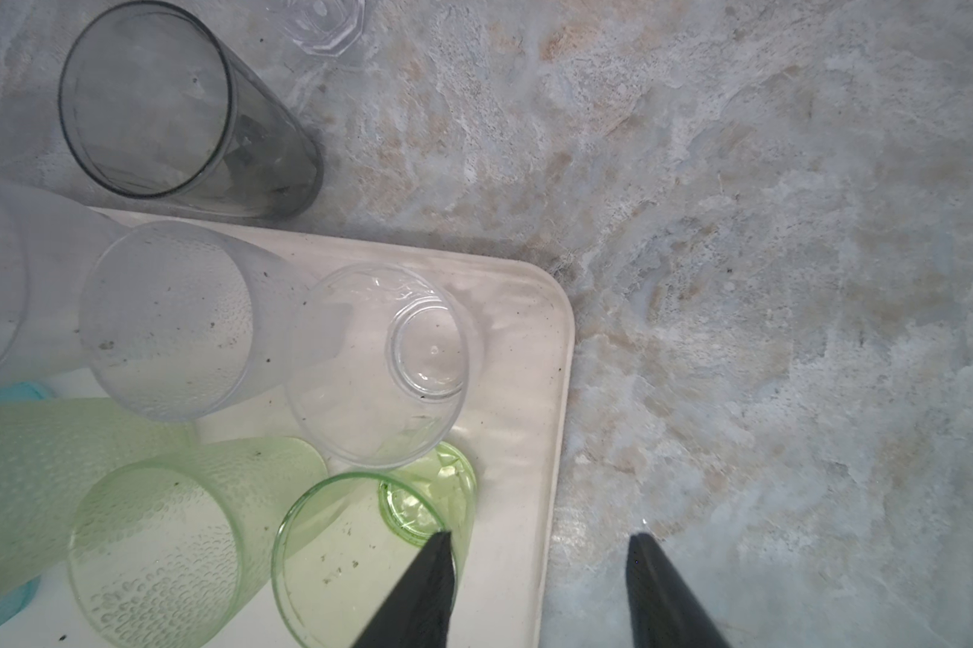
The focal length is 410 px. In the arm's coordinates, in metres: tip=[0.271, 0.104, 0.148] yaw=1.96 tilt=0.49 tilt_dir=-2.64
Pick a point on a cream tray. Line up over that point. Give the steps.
Cream tray: pixel (530, 338)
Spot straight below the gripper: (551, 426)
Offset right in the image: about -0.012 m
Offset up in the image: about 0.046 m
Image right, in the arm's axes = (cos(yaw), sin(yaw)) = (cos(1.96), sin(1.96)) = (-0.379, 0.925)
Image up, in the arm's axes = (-sin(yaw), cos(yaw)) = (-0.925, -0.379)
Move = offset right * image right + offset up * image up = -0.012 * (-0.379, 0.925) + 0.046 * (-0.925, -0.379) = (-0.038, -0.029) m
Goal = tip + move = (0.271, 0.104) + (-0.038, -0.029) = (0.233, 0.075) m
Distance to move = sqrt((-0.038)^2 + (-0.029)^2) = 0.048 m
Lined up already (within 0.02 m)? 0.048 >= 0.02, so no
